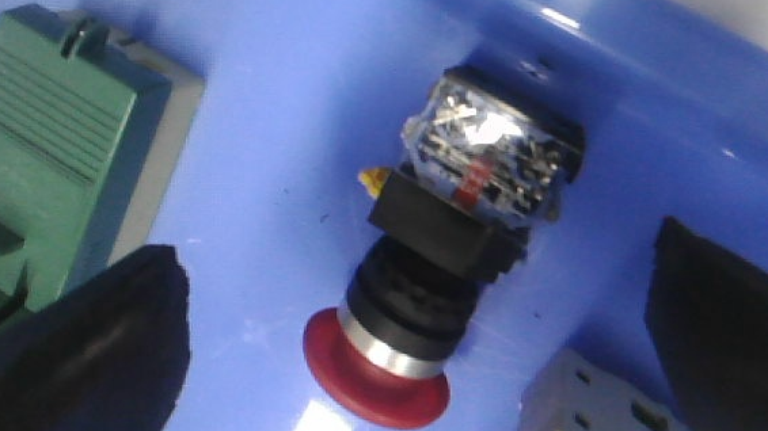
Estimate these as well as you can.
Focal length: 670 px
Input: Would turning the camera right swing it away from or toward the green block near column 72, row 110?
Output: Away from
Input: Relative to the gripper in the camera image, which side does the green block near column 72, row 110 occupy, right or left?
Output: Left
